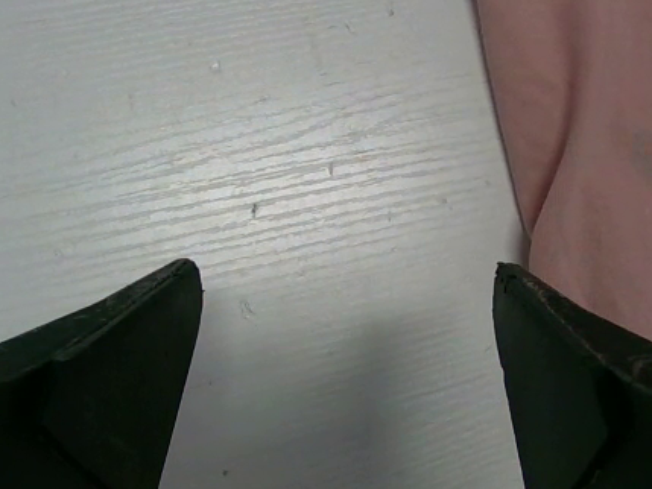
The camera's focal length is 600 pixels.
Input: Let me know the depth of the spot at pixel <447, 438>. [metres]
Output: 0.208 m
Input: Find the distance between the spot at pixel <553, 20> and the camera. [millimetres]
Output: 218 mm
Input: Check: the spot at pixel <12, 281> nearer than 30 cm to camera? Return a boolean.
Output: true
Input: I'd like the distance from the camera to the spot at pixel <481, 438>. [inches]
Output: 8.2 in
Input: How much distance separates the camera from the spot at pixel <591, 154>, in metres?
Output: 0.214 m
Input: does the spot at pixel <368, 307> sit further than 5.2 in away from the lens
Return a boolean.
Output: true
